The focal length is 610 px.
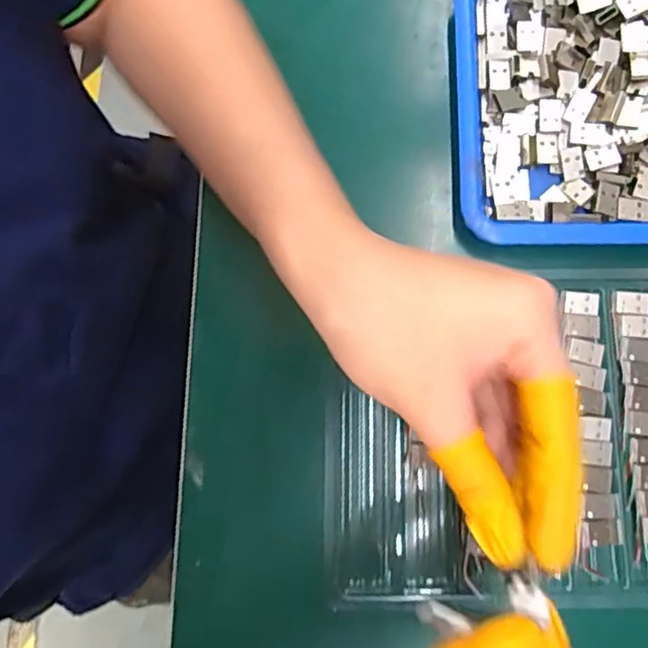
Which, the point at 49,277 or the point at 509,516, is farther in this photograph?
the point at 49,277

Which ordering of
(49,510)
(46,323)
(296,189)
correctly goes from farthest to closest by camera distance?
(49,510) > (46,323) > (296,189)

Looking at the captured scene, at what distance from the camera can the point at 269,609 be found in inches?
13.07

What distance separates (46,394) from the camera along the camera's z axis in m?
0.26

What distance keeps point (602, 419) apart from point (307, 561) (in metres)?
0.17

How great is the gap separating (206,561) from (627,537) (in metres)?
0.21

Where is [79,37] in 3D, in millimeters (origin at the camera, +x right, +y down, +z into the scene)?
(-117, -139, 294)

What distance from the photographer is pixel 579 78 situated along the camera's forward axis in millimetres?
314

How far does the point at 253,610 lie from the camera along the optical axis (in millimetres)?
332

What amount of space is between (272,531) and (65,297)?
16.1cm

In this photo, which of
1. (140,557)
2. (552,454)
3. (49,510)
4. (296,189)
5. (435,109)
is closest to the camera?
(552,454)

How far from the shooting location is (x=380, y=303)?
20.2cm

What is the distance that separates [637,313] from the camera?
313mm

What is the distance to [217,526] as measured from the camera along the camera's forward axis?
1.108 ft

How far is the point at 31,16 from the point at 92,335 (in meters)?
0.14

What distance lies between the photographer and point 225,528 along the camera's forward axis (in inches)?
13.31

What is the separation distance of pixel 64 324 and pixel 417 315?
147mm

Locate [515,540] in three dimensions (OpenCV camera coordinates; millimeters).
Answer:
(63, 69, 203)

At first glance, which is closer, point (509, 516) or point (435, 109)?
point (509, 516)

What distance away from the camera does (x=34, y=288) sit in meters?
0.24

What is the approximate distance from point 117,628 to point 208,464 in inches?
37.49

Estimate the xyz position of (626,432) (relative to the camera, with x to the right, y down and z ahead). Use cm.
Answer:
(15.6, 5.5, 31.0)
